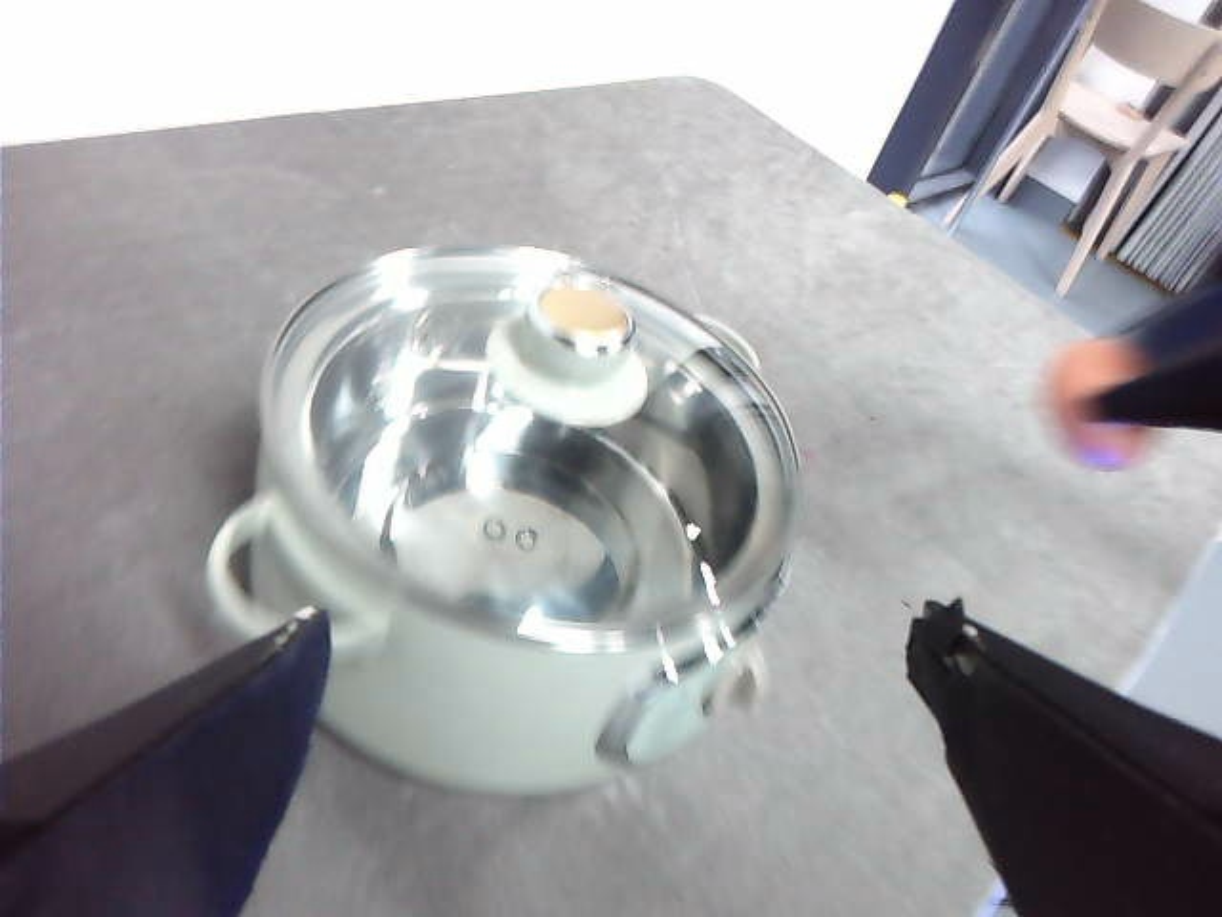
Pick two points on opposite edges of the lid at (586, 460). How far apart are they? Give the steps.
Physical size ≈ 23.8 cm
Opposite edges: (269, 359), (789, 526)
Size in the image = √((789 - 269)² + (526 - 359)²) = 546 px
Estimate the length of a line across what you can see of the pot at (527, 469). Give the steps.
Physical size ≈ 21.8 cm
Opposite edges: (262, 448), (774, 598)
Size in the image = √((774 - 262)² + (598 - 448)²) = 534 px
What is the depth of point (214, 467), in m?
0.503
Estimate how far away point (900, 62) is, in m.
1.507
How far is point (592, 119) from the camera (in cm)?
94.4
